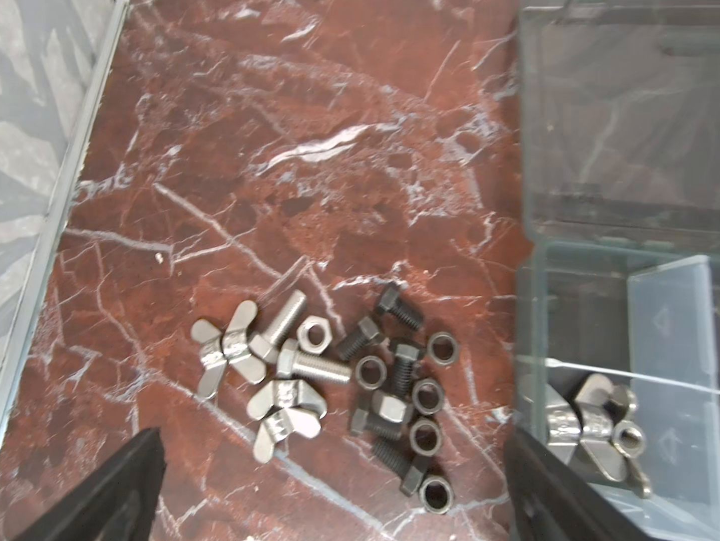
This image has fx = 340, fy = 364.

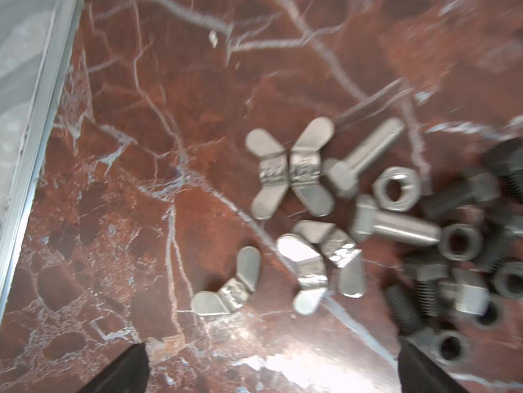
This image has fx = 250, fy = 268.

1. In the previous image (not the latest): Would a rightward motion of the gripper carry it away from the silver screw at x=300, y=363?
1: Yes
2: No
1
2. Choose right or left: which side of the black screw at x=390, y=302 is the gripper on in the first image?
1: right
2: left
2
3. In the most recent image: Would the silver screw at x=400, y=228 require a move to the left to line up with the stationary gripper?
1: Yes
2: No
1
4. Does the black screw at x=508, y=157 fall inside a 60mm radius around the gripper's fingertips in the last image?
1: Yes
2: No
2
